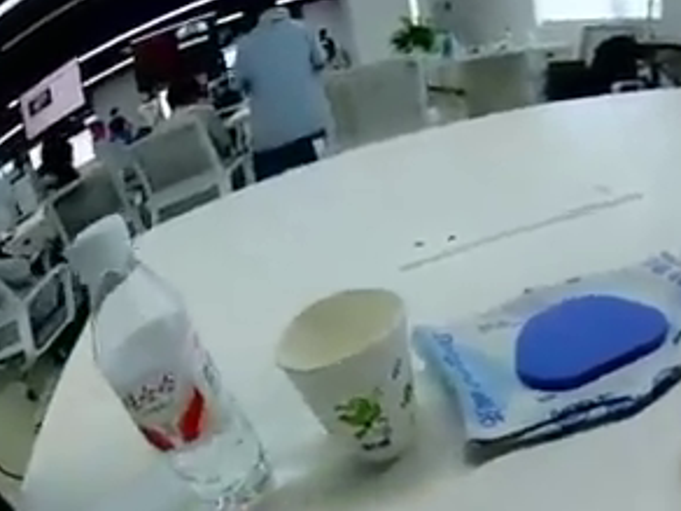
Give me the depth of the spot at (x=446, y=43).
3245 millimeters
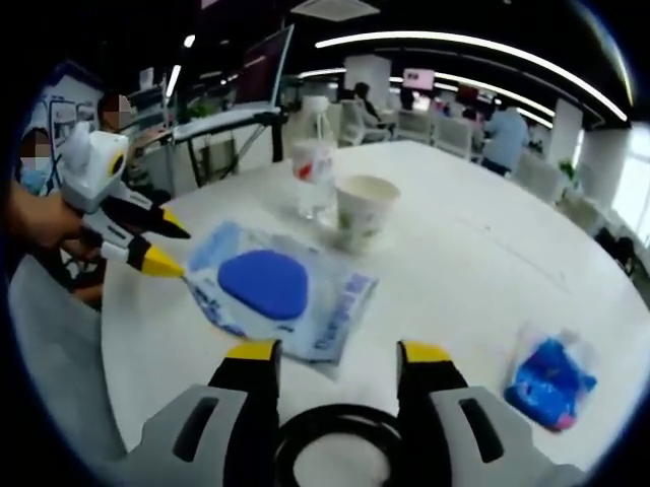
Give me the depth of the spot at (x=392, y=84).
3658 millimeters
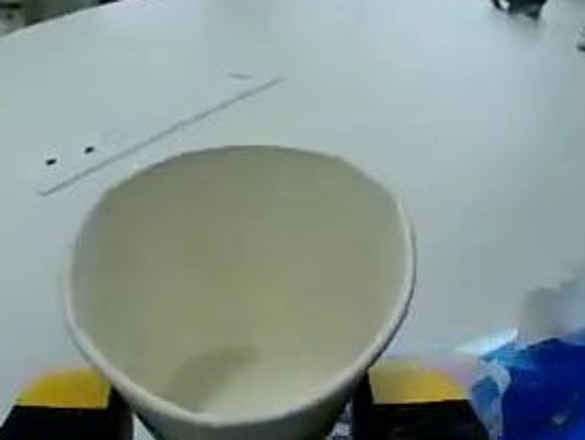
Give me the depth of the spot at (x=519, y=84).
504 millimeters
